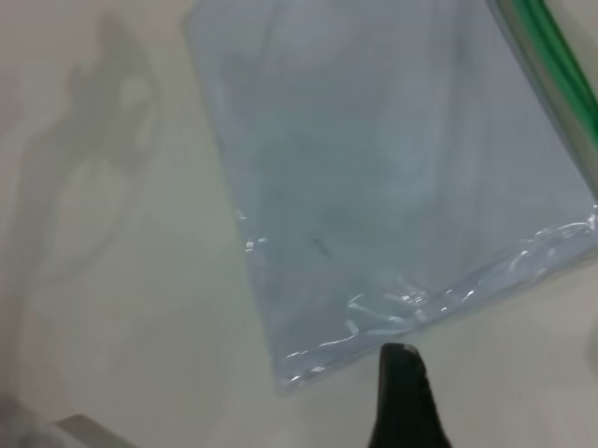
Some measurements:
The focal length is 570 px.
### Please tell me the depth of pixel (561,91) as seen from the camera.
(1) 16.1 cm
(2) 8.9 cm
(3) 29.2 cm
3

### Can you measure pixel (226,340) to pixel (468,171)?
(1) 45.1 cm
(2) 20.6 cm
2

### When you look at this photo, can you tell me which of the two, pixel (560,395) or pixel (226,340), is positioned farther away from the camera that took it?
(1) pixel (560,395)
(2) pixel (226,340)
2

### Tell me how far it is between pixel (560,395) and pixel (124,386).
(1) 33.4 cm
(2) 11.8 cm
(3) 19.9 cm
(4) 7.0 cm
1

### In terms of distance to the camera, which is greater: pixel (381,210) or pixel (124,386)?
(1) pixel (381,210)
(2) pixel (124,386)
2

### pixel (468,171) further than 70 cm from cam
(1) Yes
(2) No
2

### Find the distance between pixel (206,364) and the camera.
(1) 16.4 cm
(2) 41.7 cm
(3) 26.2 cm
2

### Pixel (381,210) and pixel (561,91): distance?
(1) 11.5 cm
(2) 22.3 cm
1

